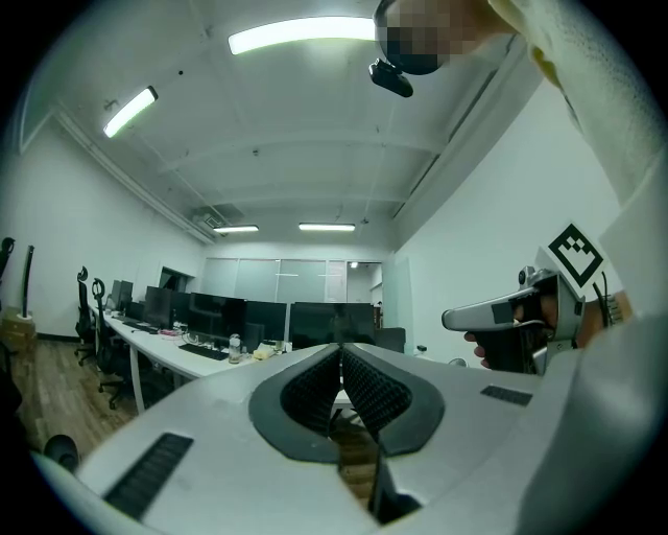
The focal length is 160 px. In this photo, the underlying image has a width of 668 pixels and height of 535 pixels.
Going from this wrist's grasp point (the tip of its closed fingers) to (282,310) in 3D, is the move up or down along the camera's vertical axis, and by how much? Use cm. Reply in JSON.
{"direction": "down", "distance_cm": 38.8}

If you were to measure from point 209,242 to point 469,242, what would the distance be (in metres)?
5.675

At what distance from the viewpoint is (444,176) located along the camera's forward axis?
1.985 metres

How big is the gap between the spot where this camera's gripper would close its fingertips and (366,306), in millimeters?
1131

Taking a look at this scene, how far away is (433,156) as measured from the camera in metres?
2.058

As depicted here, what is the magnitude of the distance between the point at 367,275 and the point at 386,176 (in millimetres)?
2385

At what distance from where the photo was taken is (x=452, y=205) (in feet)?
5.776

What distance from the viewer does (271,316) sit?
1445mm

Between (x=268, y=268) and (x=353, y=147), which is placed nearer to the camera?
(x=353, y=147)

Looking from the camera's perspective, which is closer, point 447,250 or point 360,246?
point 447,250

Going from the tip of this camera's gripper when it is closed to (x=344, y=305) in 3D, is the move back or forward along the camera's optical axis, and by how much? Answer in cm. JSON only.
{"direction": "forward", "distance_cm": 107.4}

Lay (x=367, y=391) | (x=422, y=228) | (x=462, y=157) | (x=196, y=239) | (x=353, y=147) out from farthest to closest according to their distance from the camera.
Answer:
(x=196, y=239), (x=422, y=228), (x=353, y=147), (x=462, y=157), (x=367, y=391)

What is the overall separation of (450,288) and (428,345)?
1002 mm

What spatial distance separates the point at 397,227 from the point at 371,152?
217.3 cm

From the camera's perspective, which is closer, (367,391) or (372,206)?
(367,391)

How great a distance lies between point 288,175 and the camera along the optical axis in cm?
278.8

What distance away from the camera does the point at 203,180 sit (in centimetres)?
252.8

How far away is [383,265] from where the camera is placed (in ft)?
11.930

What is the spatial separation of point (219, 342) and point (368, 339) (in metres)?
1.233

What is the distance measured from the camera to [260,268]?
12.442 feet

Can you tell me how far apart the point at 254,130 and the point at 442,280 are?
348.7 cm

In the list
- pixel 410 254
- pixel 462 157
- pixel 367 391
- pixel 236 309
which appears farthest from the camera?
pixel 410 254

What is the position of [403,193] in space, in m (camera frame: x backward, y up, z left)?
(-3.260, 1.648, -1.510)

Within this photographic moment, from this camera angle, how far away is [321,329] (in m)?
1.105

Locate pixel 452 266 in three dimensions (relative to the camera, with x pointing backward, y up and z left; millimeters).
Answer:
(-1782, -14, -1496)

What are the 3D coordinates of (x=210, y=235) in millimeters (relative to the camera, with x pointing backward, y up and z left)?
(-3720, 860, 3596)

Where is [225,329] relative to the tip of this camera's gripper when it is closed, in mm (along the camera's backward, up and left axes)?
(-967, -467, 914)
